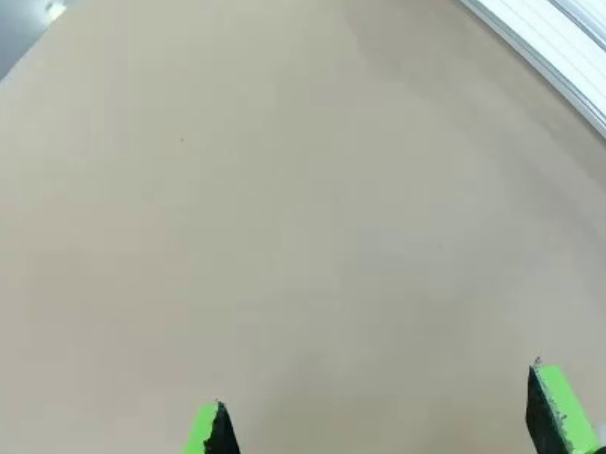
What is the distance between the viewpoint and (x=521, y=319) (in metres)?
0.227

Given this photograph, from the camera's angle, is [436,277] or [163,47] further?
[163,47]

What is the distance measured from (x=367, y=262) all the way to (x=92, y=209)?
0.508ft

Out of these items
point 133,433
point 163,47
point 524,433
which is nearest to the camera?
point 524,433

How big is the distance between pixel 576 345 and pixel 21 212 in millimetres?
312

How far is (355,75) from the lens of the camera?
10.23 inches

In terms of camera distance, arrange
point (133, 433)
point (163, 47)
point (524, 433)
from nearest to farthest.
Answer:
point (524, 433)
point (133, 433)
point (163, 47)

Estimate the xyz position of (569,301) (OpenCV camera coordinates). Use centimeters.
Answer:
(11.9, 3.3, 22.2)

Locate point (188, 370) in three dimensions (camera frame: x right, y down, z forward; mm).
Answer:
(-58, 72, 263)

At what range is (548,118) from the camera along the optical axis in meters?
0.234

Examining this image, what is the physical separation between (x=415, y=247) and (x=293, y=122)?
0.279 ft

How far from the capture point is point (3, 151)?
31.3 centimetres

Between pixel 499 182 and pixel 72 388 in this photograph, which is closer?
pixel 499 182

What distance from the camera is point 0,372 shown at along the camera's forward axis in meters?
0.295

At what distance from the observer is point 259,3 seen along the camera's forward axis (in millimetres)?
279

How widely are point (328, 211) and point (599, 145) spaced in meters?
0.133

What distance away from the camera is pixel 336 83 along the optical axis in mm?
262

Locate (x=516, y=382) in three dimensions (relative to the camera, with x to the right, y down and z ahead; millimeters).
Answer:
(95, 70, 224)

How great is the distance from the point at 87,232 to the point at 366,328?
6.32 inches

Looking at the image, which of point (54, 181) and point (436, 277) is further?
point (54, 181)

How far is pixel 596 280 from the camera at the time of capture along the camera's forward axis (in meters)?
0.220

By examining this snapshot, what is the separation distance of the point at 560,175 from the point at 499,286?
0.193ft

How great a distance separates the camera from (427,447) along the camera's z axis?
230 mm
